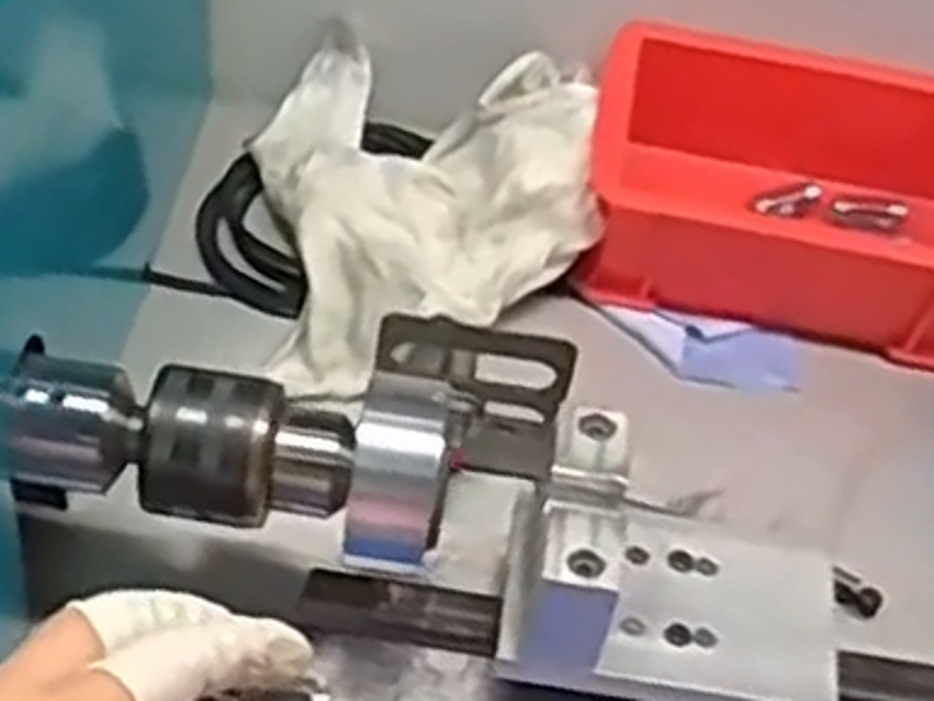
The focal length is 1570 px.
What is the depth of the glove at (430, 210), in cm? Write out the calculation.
Opposite edges: (342, 28), (342, 401)
Physical size ≈ 13.3 cm
Apparent size = 401 - 28 = 373 px
Depth = focal length * physical size / apparent size = 1570 * 13.3 / 373 = 56.0 cm
